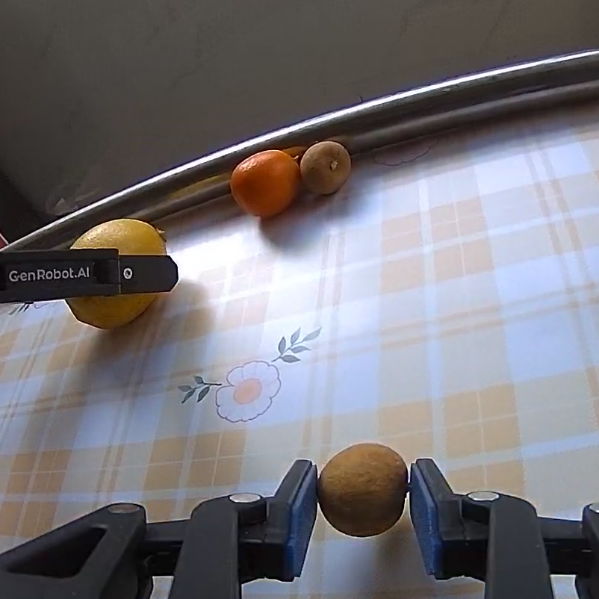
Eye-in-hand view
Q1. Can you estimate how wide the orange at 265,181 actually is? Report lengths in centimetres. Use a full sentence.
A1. To grasp the orange at 265,181, the gripper must open about 3.9 cm.

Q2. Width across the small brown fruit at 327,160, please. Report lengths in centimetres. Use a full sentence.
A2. The width across the small brown fruit at 327,160 works out to 2.6 cm.

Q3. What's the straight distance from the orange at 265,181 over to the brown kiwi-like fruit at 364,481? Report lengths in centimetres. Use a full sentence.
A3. Measured point to point, the orange at 265,181 and the brown kiwi-like fruit at 364,481 are 19.9 cm apart.

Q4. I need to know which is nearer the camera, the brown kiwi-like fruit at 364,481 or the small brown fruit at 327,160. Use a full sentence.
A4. Between the small brown fruit at 327,160 and the brown kiwi-like fruit at 364,481, the nearer to the camera turns out to be the brown kiwi-like fruit.

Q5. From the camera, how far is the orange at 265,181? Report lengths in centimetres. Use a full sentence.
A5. Along the camera's viewing axis, the orange at 265,181 is 28.5 cm out.

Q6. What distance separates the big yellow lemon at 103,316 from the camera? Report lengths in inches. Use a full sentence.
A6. Along the camera's viewing axis, the big yellow lemon at 103,316 is 10.6 in out.

